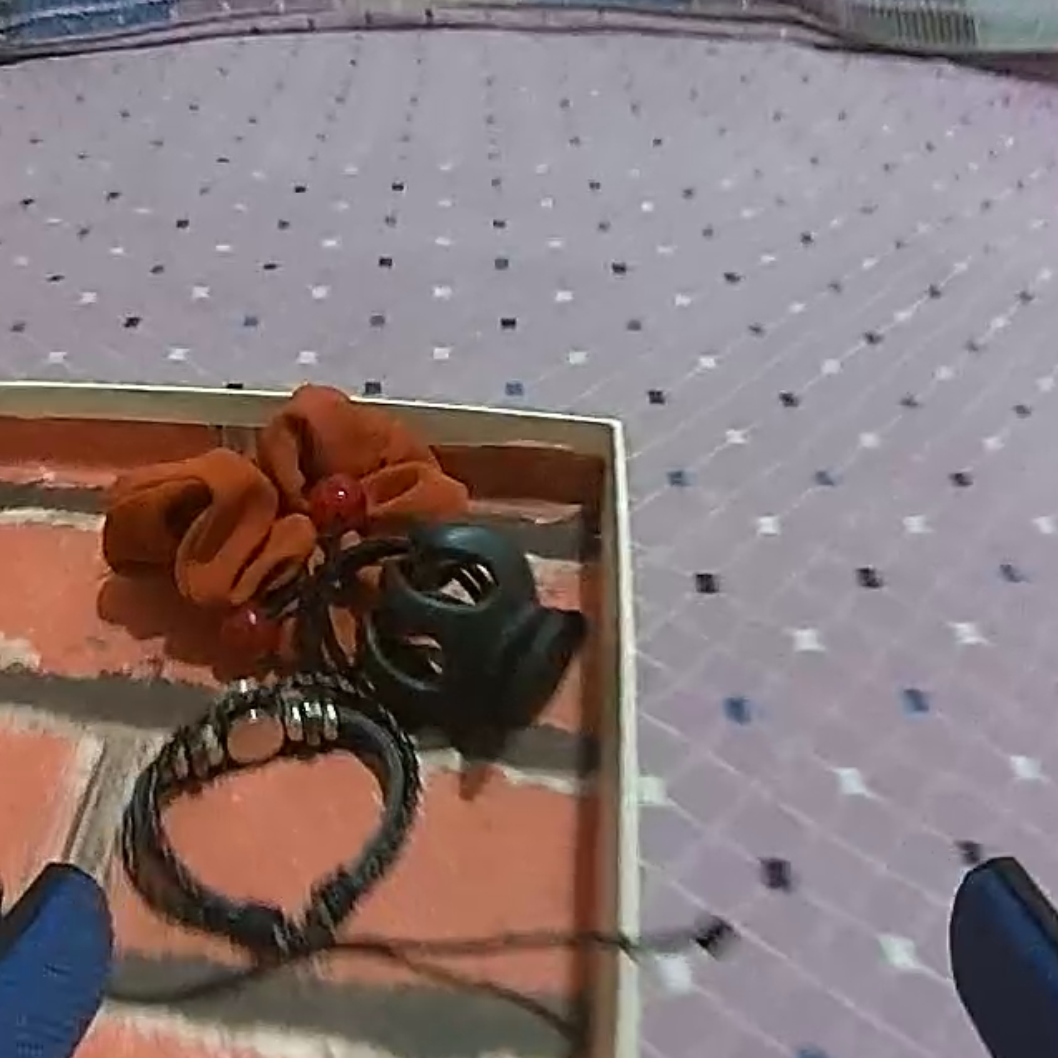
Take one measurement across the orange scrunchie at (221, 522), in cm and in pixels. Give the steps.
Real span: about 9.2 cm
Opposite edges: (110, 564), (414, 437)
Span in pixels = sqrt((414 - 110)^2 + (564 - 437)^2) = 329 px
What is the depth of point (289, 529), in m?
0.27
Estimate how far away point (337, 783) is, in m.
0.24
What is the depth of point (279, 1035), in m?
0.19
